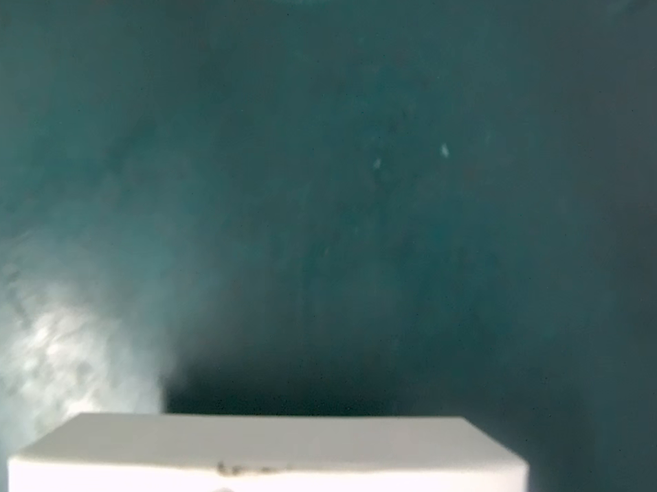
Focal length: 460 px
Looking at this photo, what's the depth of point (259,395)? Looks like 4.2in.
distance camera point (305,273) 4.3in.
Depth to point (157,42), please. Somewhere near 4.4in.
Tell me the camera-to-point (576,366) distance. Looks like 4.4in.
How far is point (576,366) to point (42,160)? roughly 5.2in
